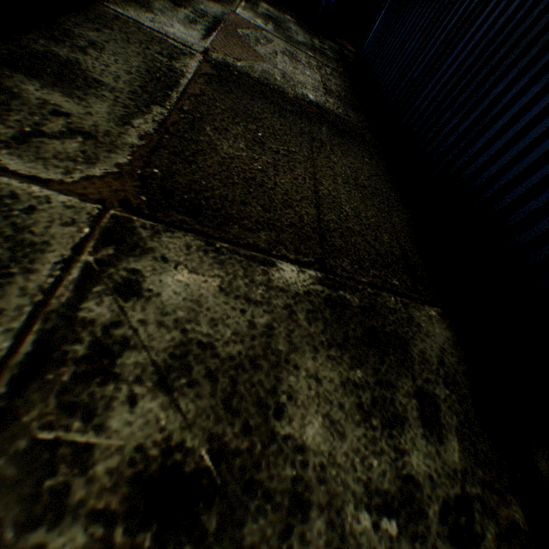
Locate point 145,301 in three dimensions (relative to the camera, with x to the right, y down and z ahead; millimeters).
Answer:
(-965, 202, 2051)

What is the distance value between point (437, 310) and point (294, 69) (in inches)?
275

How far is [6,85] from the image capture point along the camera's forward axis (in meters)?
2.75

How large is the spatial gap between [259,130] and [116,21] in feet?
10.1

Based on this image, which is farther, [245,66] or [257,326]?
[245,66]

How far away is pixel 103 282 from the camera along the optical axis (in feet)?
6.59

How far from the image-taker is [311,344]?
7.96ft

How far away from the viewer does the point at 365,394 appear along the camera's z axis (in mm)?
2354

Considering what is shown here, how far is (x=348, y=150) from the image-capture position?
5402 mm

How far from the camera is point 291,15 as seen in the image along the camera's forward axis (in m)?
11.6

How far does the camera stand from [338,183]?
4418mm

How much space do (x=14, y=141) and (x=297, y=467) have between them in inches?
137

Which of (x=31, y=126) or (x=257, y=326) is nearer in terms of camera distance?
(x=257, y=326)

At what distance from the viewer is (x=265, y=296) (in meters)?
2.53

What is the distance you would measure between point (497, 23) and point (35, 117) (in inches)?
259

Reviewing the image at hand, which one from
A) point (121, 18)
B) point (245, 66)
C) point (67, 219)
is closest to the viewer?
point (67, 219)

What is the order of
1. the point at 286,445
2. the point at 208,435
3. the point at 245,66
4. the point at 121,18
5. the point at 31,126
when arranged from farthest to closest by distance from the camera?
the point at 245,66
the point at 121,18
the point at 31,126
the point at 286,445
the point at 208,435

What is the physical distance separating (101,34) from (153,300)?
462cm

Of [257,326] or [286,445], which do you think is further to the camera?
[257,326]

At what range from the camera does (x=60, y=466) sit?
54.7 inches

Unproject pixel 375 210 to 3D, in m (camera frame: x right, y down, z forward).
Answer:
(1.61, -1.02, 4.38)

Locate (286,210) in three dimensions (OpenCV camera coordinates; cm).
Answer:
(16, -80, 343)

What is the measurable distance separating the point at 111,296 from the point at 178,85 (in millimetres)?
3755
